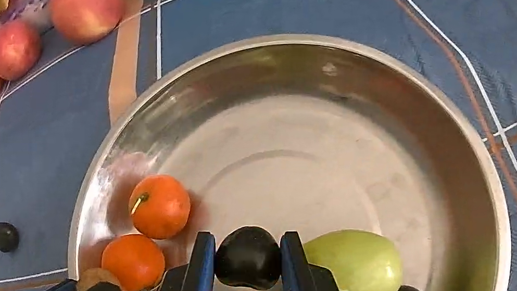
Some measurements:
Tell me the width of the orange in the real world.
1.3 inches
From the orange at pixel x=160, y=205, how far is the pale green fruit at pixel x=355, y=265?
4.0 inches
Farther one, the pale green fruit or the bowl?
the bowl
